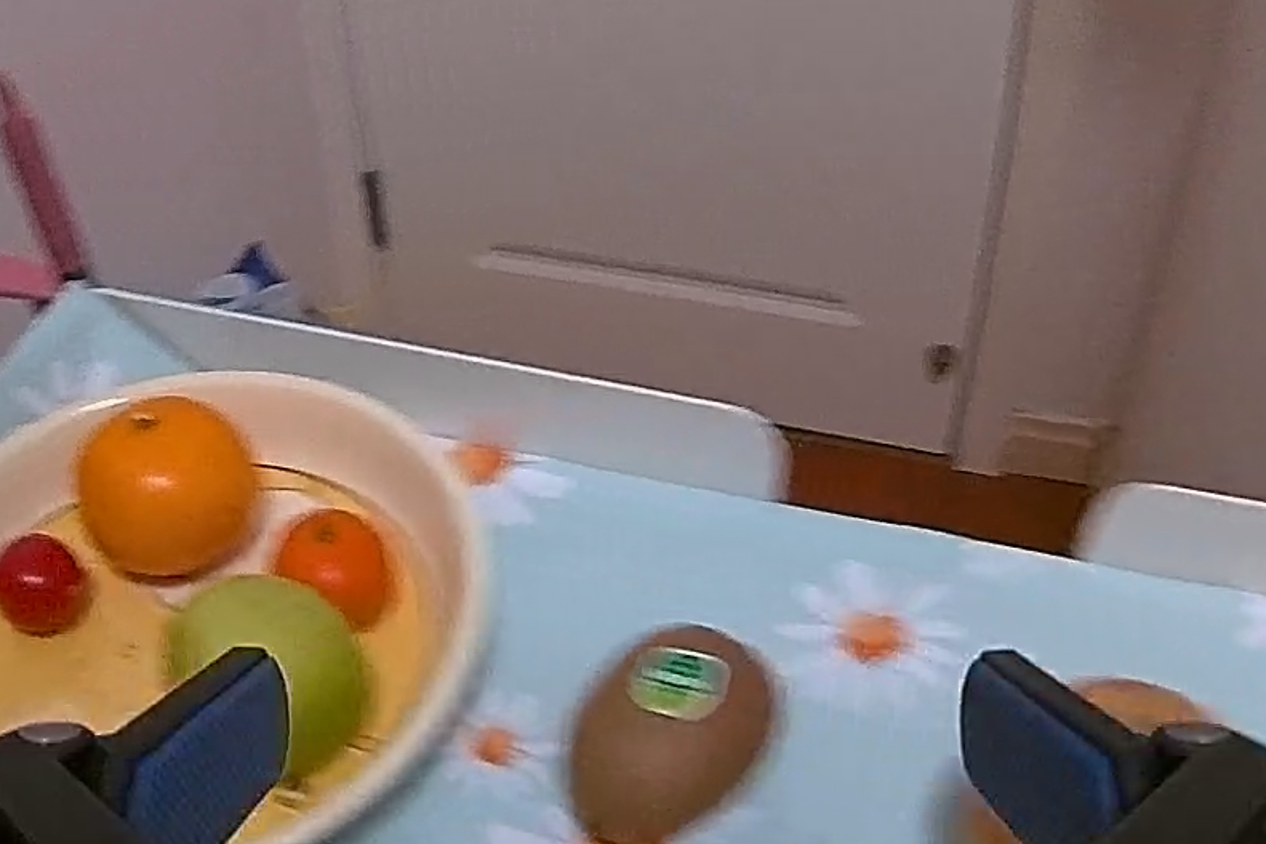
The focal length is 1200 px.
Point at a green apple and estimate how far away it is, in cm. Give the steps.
Pixel: (276, 615)
Opposite edges: (196, 593), (357, 730)
Apparent size = √((357 − 196)² + (730 − 593)²) = 211 px
Physical size ≈ 5.5 cm
Distance = focal length × physical size ÷ apparent size = 1200 × 5.5 ÷ 211 = 31.3 cm
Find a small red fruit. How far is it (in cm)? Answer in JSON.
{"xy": [36, 580], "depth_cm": 33.5}
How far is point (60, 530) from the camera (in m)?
0.379
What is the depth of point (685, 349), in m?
1.506
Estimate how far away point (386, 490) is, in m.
0.381
